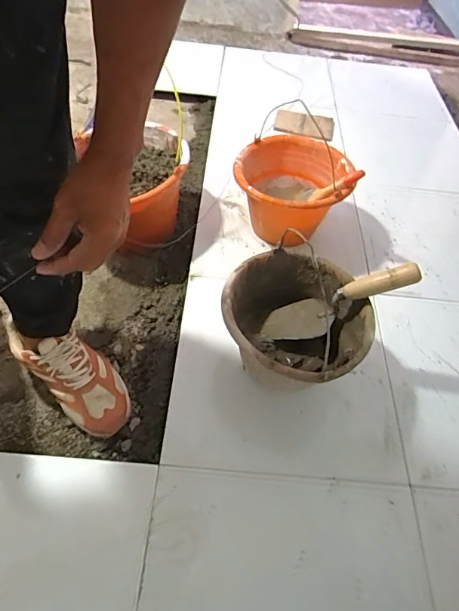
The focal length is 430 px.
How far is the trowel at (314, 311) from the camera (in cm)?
72.8
